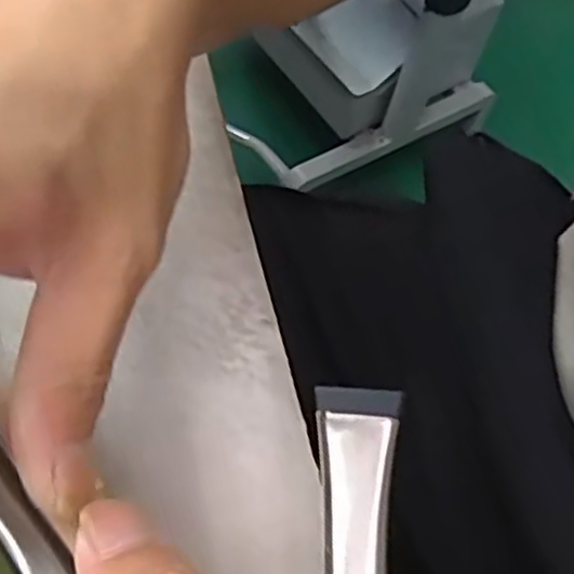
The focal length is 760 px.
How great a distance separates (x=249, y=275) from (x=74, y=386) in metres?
0.111

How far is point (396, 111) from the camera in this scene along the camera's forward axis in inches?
43.66

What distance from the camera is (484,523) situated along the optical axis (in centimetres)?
42.3

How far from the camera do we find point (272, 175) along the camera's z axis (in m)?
1.069

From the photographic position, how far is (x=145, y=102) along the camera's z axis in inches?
6.86

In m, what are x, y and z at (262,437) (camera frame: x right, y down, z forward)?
(-0.009, 0.046, 0.255)

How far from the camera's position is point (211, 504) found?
242 mm

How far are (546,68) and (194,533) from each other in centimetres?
116.2

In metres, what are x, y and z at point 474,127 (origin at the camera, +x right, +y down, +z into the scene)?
(0.296, -0.259, 1.233)

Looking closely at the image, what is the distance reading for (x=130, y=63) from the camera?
172 millimetres

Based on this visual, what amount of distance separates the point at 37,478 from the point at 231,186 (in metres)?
0.149

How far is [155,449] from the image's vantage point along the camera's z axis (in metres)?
0.243

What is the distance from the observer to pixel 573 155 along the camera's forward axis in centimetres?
124.7

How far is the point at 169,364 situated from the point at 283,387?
39mm

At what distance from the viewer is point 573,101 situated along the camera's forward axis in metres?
1.250

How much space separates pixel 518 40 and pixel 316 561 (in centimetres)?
112.0

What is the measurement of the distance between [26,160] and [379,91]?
0.957m

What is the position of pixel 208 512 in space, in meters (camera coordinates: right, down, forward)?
(-0.025, 0.066, 0.241)
